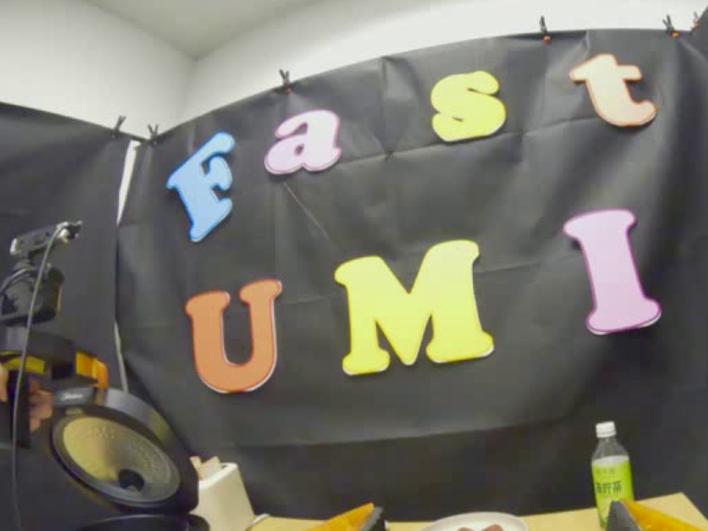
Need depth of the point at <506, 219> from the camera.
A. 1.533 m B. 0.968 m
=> B
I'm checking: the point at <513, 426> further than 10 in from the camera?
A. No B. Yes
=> B
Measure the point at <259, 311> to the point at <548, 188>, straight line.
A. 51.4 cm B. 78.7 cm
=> B
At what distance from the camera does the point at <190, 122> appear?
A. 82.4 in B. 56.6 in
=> B
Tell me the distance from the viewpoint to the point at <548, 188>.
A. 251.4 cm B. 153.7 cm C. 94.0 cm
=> C
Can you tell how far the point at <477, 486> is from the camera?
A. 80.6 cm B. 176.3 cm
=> A
